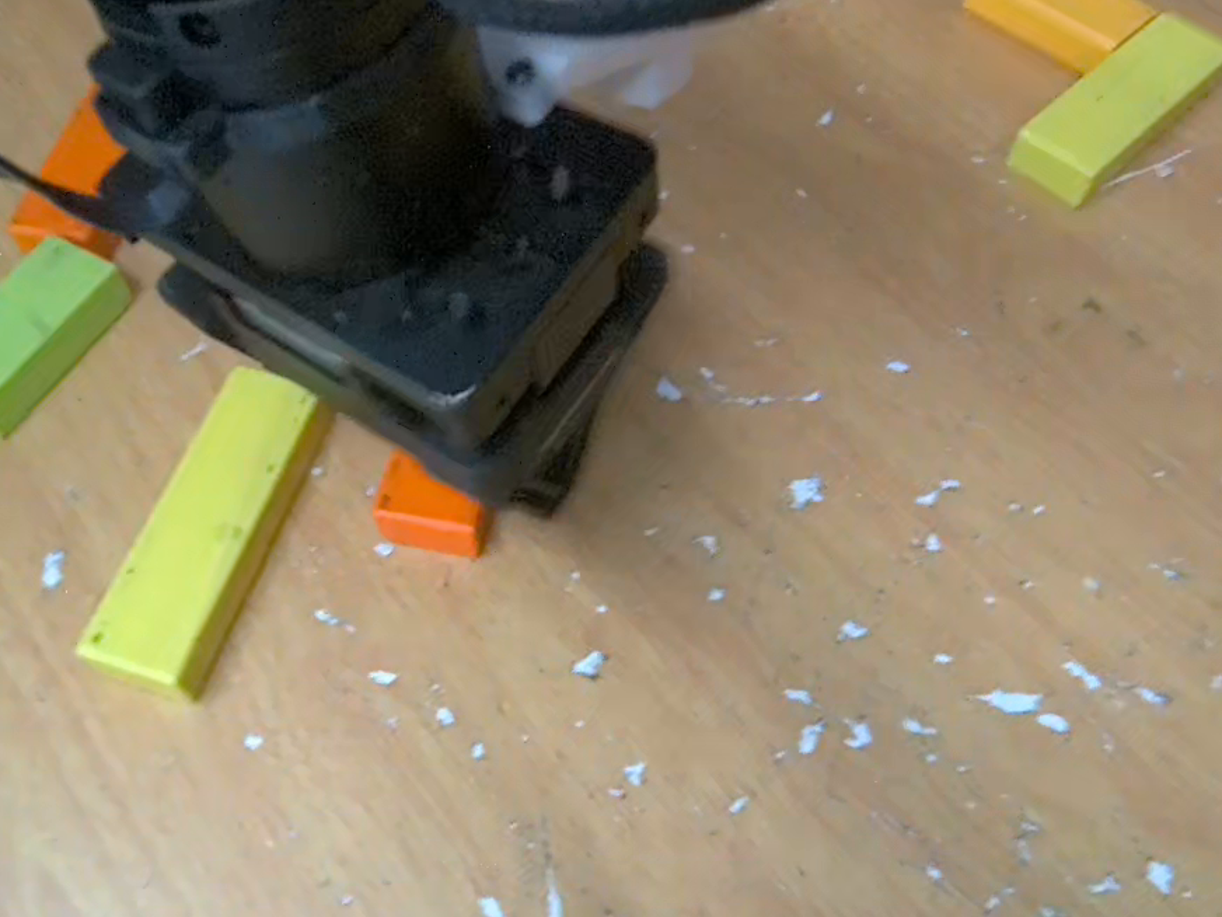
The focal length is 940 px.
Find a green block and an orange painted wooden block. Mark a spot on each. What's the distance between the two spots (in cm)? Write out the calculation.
Green block: pixel (3, 356), depth ≈ 28.4 cm
Orange painted wooden block: pixel (423, 515), depth ≈ 25.3 cm
Difference across the image ≈ 13.9 cm
Depth difference = 28.4 − 25.3 = 3.1 cm
Distance = √(difference across the image² + depth difference²) = √(13.9² + 3.1²) = 14.2 cm
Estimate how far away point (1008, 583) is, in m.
0.251
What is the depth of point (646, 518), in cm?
26.5
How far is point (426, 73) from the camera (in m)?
0.148
